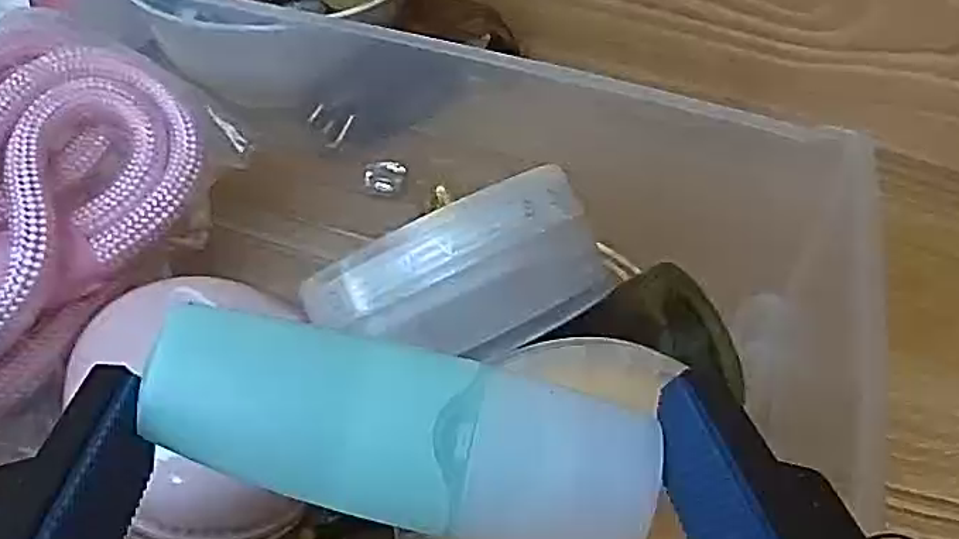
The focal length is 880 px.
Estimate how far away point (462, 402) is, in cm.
10.7
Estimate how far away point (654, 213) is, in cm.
22.5
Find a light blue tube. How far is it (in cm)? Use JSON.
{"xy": [417, 439], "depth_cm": 10.4}
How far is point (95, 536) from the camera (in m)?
0.089
